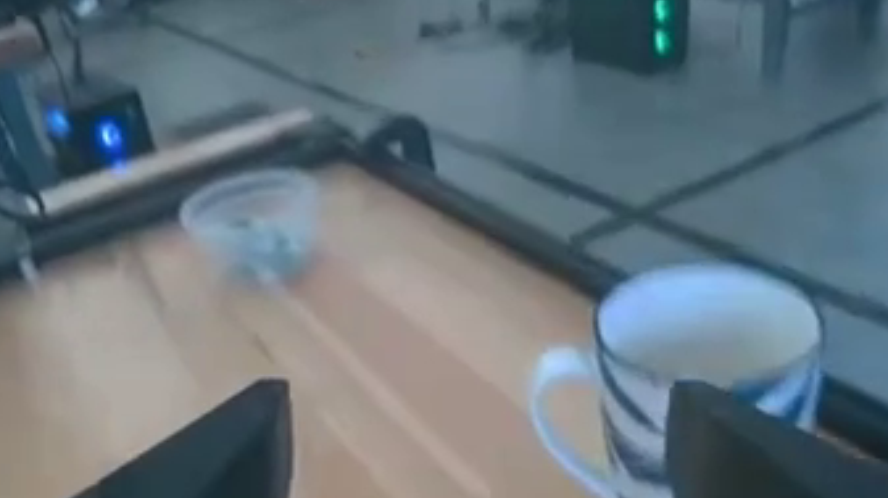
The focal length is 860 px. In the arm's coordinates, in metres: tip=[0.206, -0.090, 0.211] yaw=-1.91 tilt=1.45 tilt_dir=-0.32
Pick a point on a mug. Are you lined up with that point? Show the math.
Mug: at (715, 325)
Where the gripper would land if it went straight down: below the picture
Offset right in the picture ≈ 0.108 m
Offset up in the picture ≈ 0.235 m
Picture right, in the arm's axes = (cos(yaw), sin(yaw)) = (cos(-1.91), sin(-1.91)) = (-0.333, -0.943)
Picture up, in the arm's axes = (-sin(yaw), cos(yaw)) = (0.943, -0.333)
Move = offset right × picture right + offset up × picture up = 0.108 × (-0.333, -0.943) + 0.235 × (0.943, -0.333) = (0.186, -0.180) m
Goal = tip + move = (0.206, -0.090) + (0.186, -0.180) = (0.392, -0.270) m
Distance to move = √(0.186² + (-0.180)²) = 0.259 m
Lined up (within 0.02 m)? 0.259 ≥ 0.02, so no
